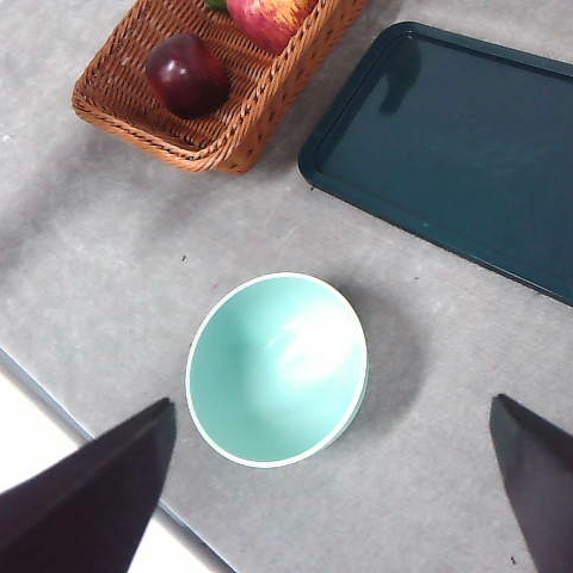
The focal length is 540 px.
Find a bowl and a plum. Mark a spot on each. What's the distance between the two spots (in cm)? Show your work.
Bowl: pixel (277, 369), depth ≈ 38.7 cm
Plum: pixel (186, 74), depth ≈ 44.7 cm
Gap in the image plane ≈ 24.9 cm
Depth gap = 44.7 − 38.7 = 6.0 cm
Straight-line distance = √(gap in the image plane² + depth gap²) = √(24.9² + 6.0²) = 25.6 cm
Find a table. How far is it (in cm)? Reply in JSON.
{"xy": [86, 239], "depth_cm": 49.3}
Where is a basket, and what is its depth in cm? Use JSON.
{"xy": [229, 133], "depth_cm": 40.1}
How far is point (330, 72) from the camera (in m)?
0.472
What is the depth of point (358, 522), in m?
0.334
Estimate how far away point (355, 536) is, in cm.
33.1
